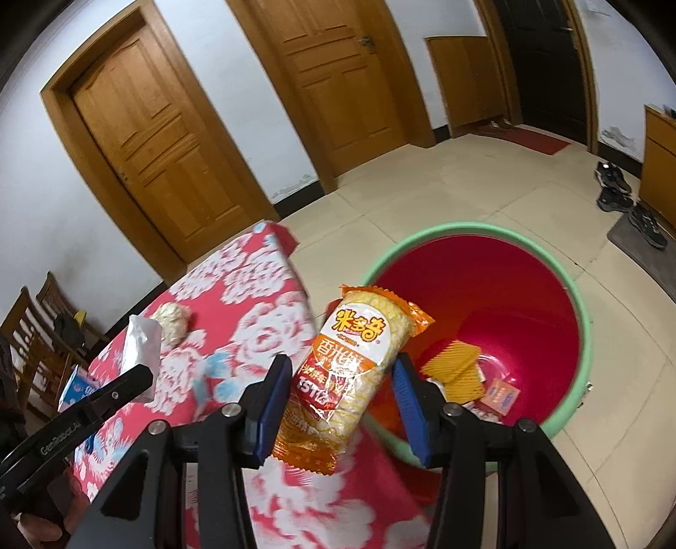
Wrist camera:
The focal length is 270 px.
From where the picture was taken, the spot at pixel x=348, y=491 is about 11.7 cm away.
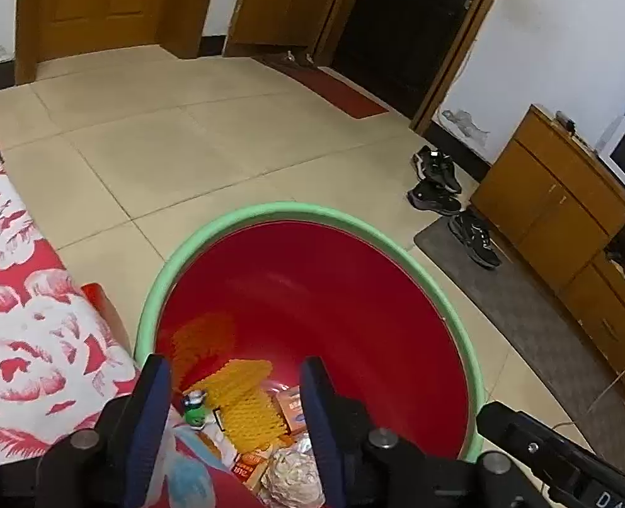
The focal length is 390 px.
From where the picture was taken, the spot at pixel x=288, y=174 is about 132.6 cm away.
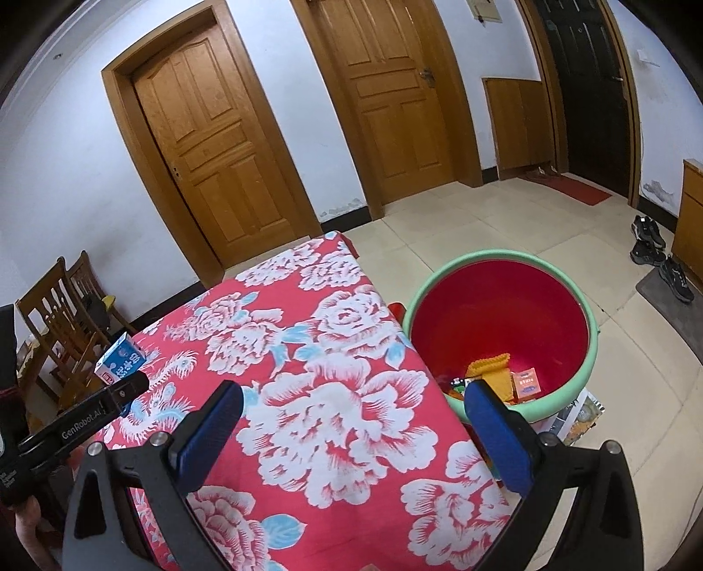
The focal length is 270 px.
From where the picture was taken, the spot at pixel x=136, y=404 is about 31.4 cm away.
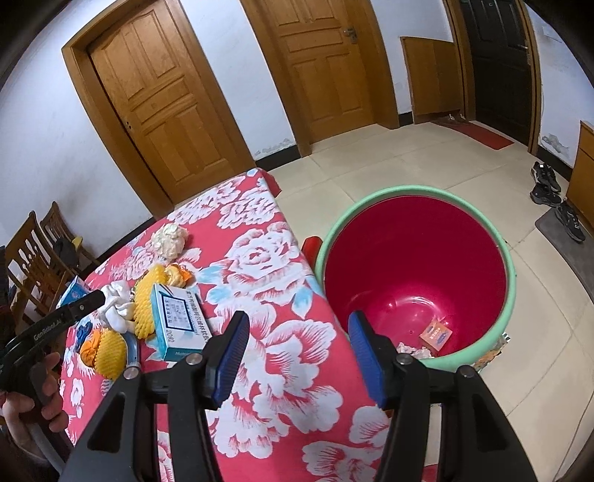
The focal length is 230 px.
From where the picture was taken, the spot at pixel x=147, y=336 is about 22.4 cm away.
